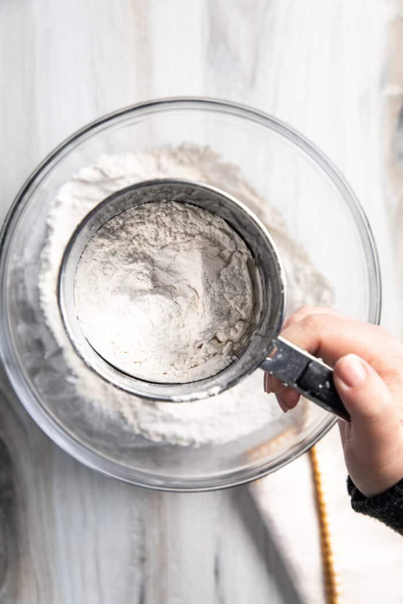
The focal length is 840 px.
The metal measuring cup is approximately 87 millimeters in width.
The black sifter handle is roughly 15 millimeters across.
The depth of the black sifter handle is 320 millimeters.
